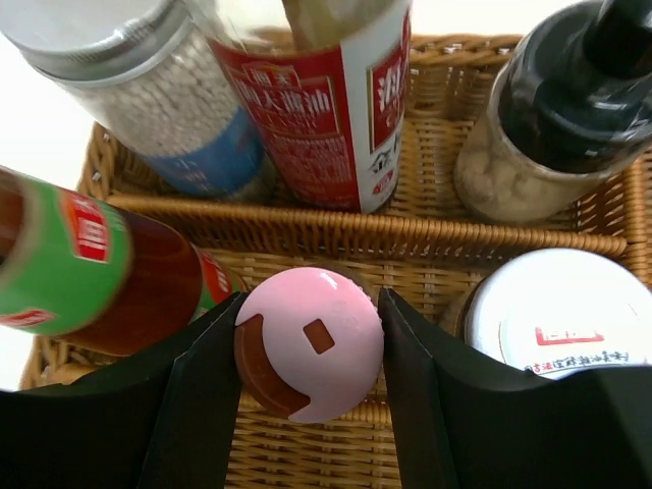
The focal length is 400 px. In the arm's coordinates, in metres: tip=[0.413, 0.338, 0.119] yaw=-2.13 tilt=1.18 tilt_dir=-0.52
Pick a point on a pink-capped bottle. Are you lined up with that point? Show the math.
Pink-capped bottle: pixel (306, 352)
Going straight down, the gripper lands at: (314, 300)
Offset right in the picture ≈ 0.002 m
Offset up in the picture ≈ -0.021 m
Picture right, in the arm's axes = (cos(yaw), sin(yaw)) = (cos(-2.13), sin(-2.13)) = (-0.531, -0.848)
Picture up, in the arm's axes = (-sin(yaw), cos(yaw)) = (0.848, -0.531)
Move = offset right × picture right + offset up × picture up = 0.002 × (-0.531, -0.848) + (-0.021) × (0.848, -0.531) = (-0.019, 0.009) m
Goal = tip + move = (0.413, 0.338) + (-0.019, 0.009) = (0.394, 0.347) m
Length of the move = √((-0.019)² + 0.009²) = 0.021 m
Lined up (within 0.02 m)? 0.021 ≥ 0.02, so no
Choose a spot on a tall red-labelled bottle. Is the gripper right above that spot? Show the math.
Tall red-labelled bottle: pixel (326, 102)
Going straight down, the gripper lands at: (314, 300)
Offset right in the picture ≈ 0.011 m
Offset up in the picture ≈ 0.048 m
Picture right, in the arm's axes = (cos(yaw), sin(yaw)) = (cos(-2.13), sin(-2.13)) = (-0.531, -0.848)
Picture up, in the arm's axes = (-sin(yaw), cos(yaw)) = (0.848, -0.531)
Move = offset right × picture right + offset up × picture up = 0.011 × (-0.531, -0.848) + 0.048 × (0.848, -0.531) = (0.035, -0.035) m
Goal = tip + move = (0.413, 0.338) + (0.035, -0.035) = (0.448, 0.303) m
Length of the move = √(0.035² + (-0.035)²) = 0.049 m
Lined up (within 0.02 m)? 0.049 ≥ 0.02, so no
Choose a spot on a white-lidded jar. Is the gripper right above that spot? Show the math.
White-lidded jar: pixel (565, 311)
Going straight down, the gripper lands at: (314, 300)
Offset right in the picture ≈ 0.084 m
Offset up in the picture ≈ -0.009 m
Picture right, in the arm's axes = (cos(yaw), sin(yaw)) = (cos(-2.13), sin(-2.13)) = (-0.531, -0.848)
Picture up, in the arm's axes = (-sin(yaw), cos(yaw)) = (0.848, -0.531)
Move = offset right × picture right + offset up × picture up = 0.084 × (-0.531, -0.848) + (-0.009) × (0.848, -0.531) = (-0.052, -0.066) m
Goal = tip + move = (0.413, 0.338) + (-0.052, -0.066) = (0.361, 0.272) m
Length of the move = √((-0.052)² + (-0.066)²) = 0.084 m
Lined up (within 0.02 m)? 0.084 ≥ 0.02, so no
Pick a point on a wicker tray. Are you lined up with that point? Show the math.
Wicker tray: pixel (428, 238)
Going straight down, the gripper lands at: (314, 300)
Offset right in the picture ≈ 0.049 m
Offset up in the picture ≈ 0.034 m
Picture right, in the arm's axes = (cos(yaw), sin(yaw)) = (cos(-2.13), sin(-2.13)) = (-0.531, -0.848)
Picture up, in the arm's axes = (-sin(yaw), cos(yaw)) = (0.848, -0.531)
Move = offset right × picture right + offset up × picture up = 0.049 × (-0.531, -0.848) + 0.034 × (0.848, -0.531) = (0.003, -0.060) m
Goal = tip + move = (0.413, 0.338) + (0.003, -0.060) = (0.416, 0.278) m
Length of the move = √(0.003² + (-0.060)²) = 0.060 m
Lined up (within 0.02 m)? 0.060 ≥ 0.02, so no
